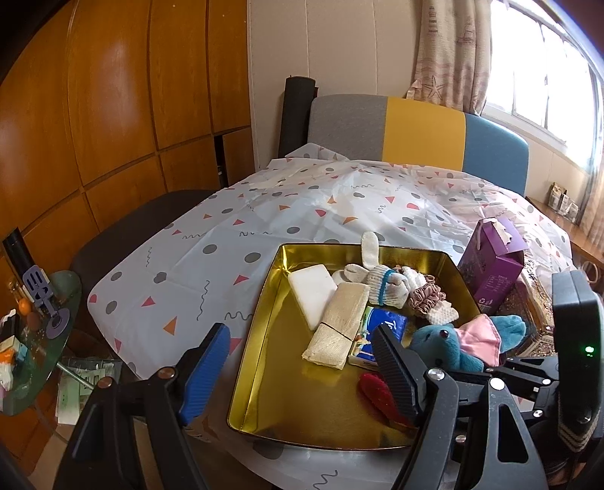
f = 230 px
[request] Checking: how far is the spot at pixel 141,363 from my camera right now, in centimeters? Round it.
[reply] 25 cm.
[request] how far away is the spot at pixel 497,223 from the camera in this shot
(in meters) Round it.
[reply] 0.26 m.
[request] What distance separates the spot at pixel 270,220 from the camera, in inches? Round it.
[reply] 21 in.
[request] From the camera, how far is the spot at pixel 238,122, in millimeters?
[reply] 1226 mm.
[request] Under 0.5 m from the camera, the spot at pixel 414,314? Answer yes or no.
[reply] Yes.
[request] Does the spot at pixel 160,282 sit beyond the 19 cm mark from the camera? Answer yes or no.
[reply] Yes.
